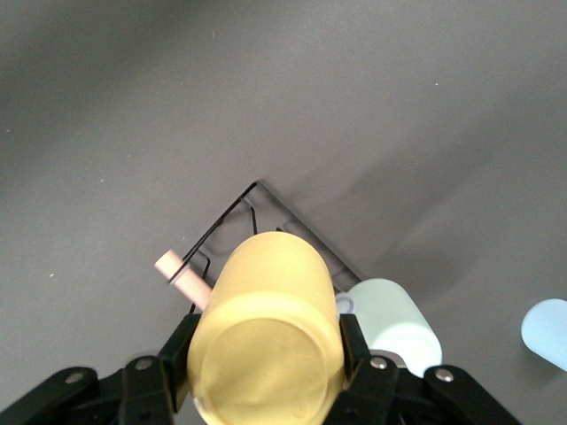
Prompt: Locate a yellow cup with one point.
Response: [266, 342]

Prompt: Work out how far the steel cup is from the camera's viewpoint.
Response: Steel cup not found

